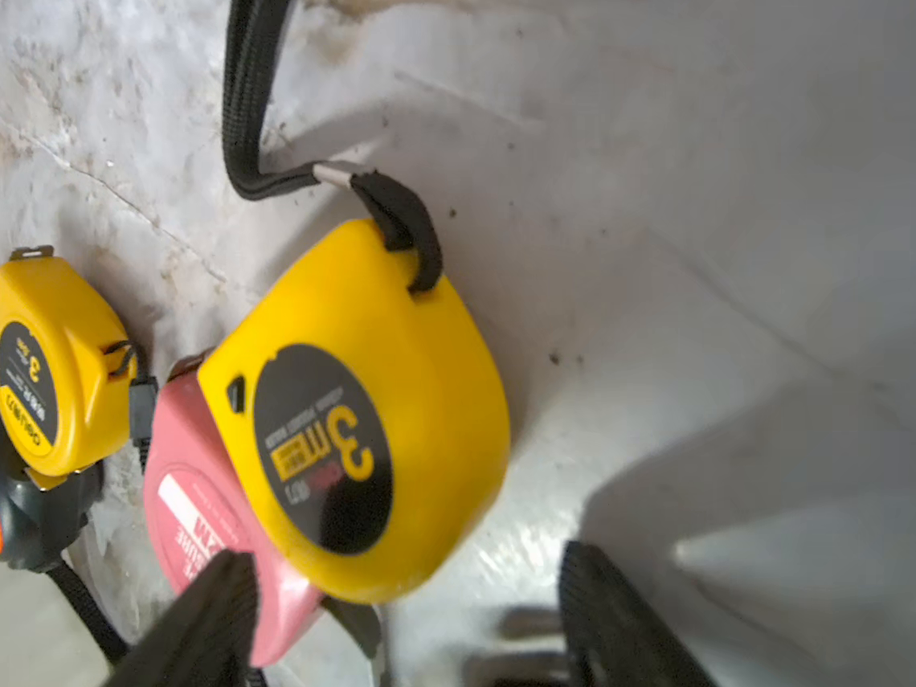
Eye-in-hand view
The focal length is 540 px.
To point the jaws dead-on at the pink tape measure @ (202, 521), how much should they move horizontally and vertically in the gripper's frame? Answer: left 5.1 cm, down 2.3 cm
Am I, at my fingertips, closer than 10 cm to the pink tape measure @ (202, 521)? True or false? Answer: true
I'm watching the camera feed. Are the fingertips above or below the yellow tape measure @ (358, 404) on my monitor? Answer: below
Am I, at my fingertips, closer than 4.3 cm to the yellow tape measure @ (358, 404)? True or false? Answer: true
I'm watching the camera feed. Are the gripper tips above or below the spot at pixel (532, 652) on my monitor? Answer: above
